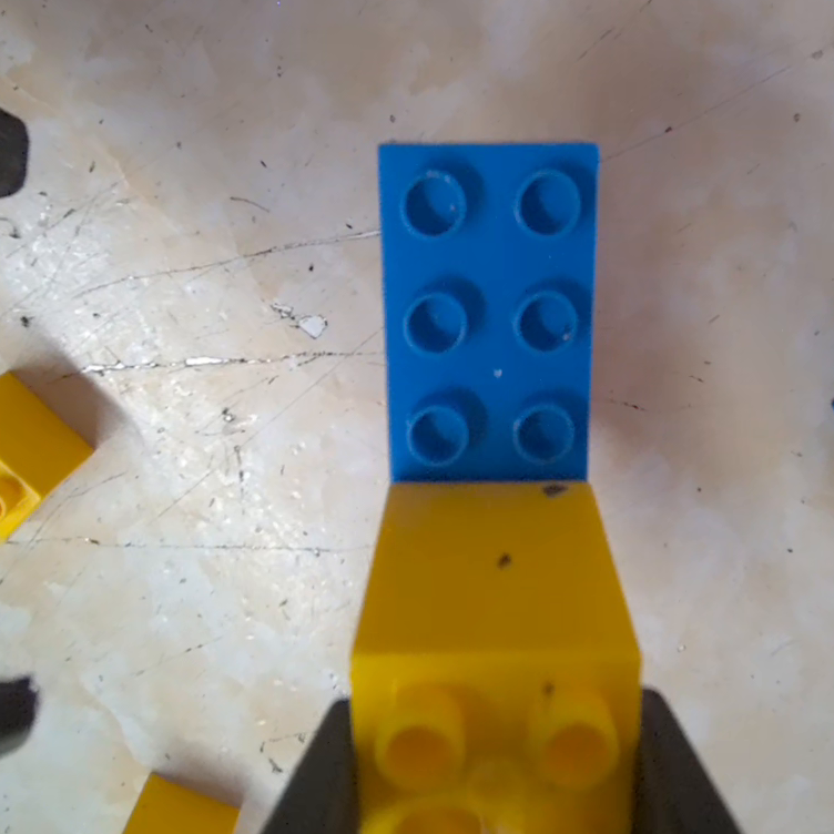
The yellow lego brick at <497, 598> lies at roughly 3.5 inches from the camera.
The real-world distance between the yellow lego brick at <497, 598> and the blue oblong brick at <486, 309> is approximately 1.5 inches.
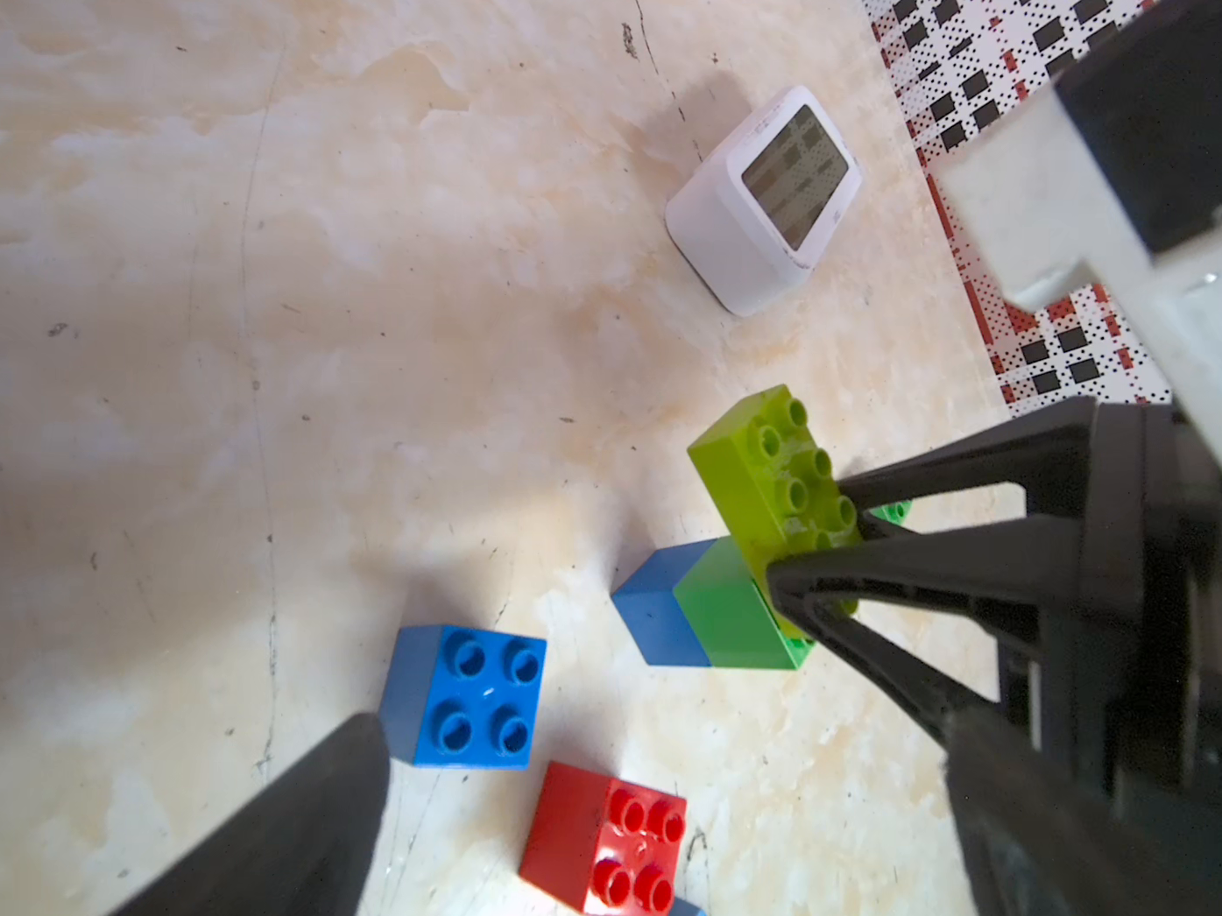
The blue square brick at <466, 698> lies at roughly 6.1 inches from the camera.
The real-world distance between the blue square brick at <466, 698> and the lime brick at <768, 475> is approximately 3.8 inches.
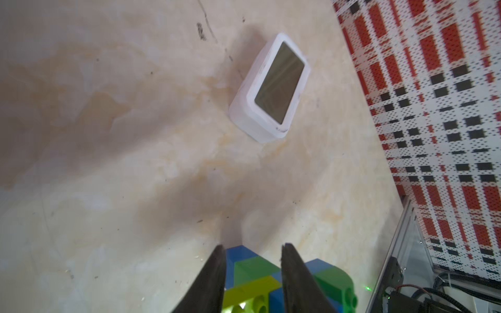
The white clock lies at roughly 8.8 inches from the camera.
